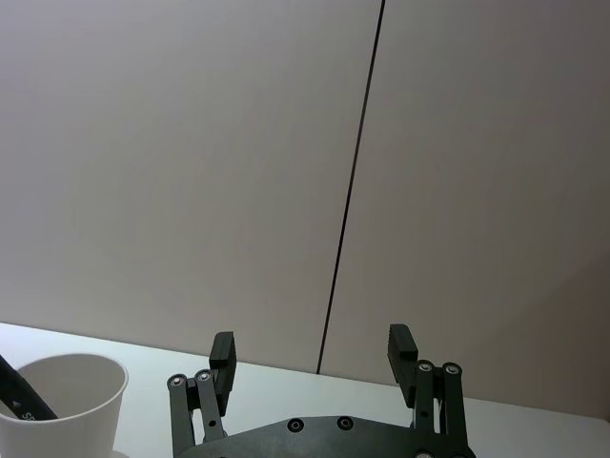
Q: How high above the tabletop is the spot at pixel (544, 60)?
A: about 46.0 centimeters
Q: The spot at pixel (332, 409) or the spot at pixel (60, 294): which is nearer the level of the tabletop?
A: the spot at pixel (332, 409)
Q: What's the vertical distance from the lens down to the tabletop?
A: about 31.1 centimeters
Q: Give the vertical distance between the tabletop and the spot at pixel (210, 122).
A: about 33.0 centimeters
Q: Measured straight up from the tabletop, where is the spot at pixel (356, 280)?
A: about 15.1 centimeters
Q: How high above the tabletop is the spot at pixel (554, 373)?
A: about 6.2 centimeters
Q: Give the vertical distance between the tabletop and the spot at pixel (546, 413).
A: about 0.0 centimeters
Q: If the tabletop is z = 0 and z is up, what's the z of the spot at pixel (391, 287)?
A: about 14.9 centimeters
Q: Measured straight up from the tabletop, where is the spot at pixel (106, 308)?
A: about 4.6 centimeters
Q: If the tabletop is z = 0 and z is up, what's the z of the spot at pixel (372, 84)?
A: about 40.5 centimeters
